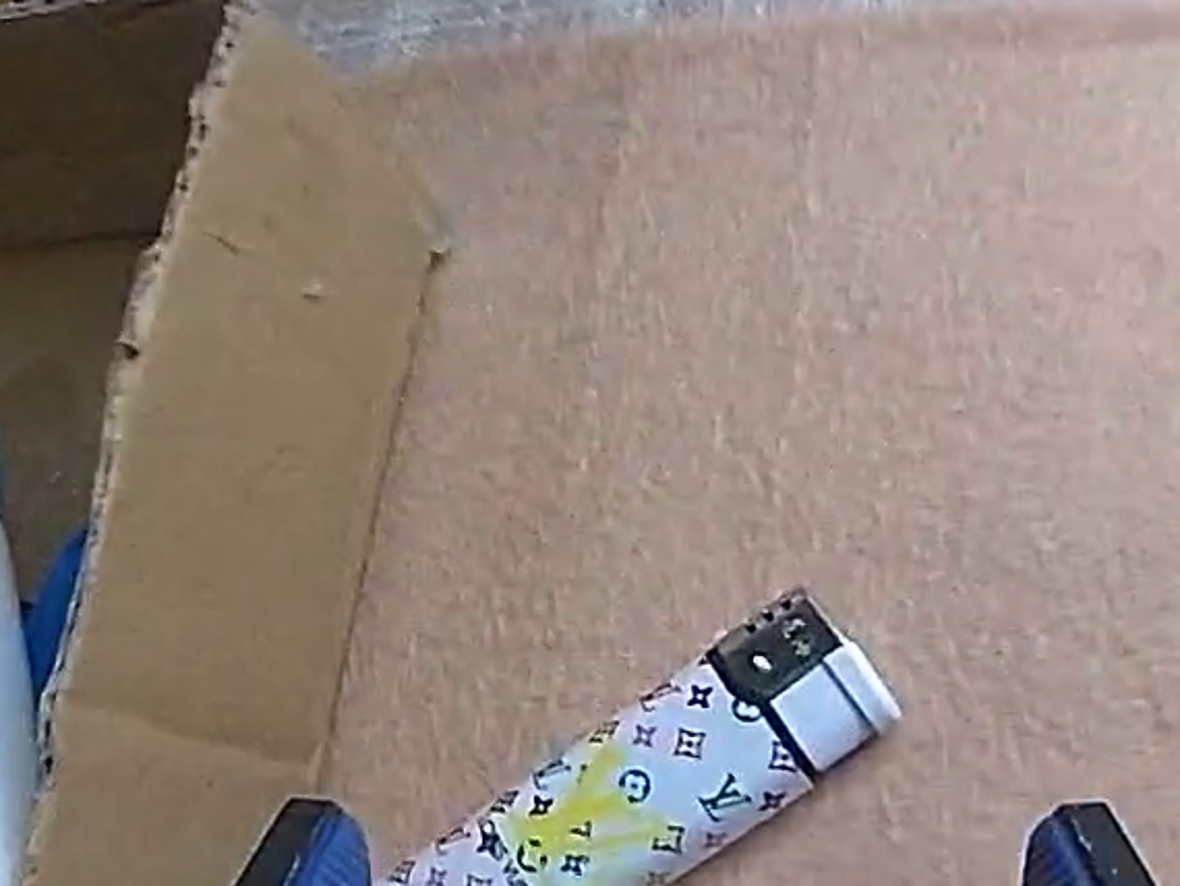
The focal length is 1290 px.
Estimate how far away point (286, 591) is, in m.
0.17
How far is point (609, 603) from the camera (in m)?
0.18
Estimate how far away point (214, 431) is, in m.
0.15
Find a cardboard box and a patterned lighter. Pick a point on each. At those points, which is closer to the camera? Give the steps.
Cardboard box: pixel (116, 218), depth ~ 23.3 cm
Patterned lighter: pixel (713, 752), depth ~ 16.2 cm
Compare the depths: 16.2 < 23.3
Closer to the camera: patterned lighter
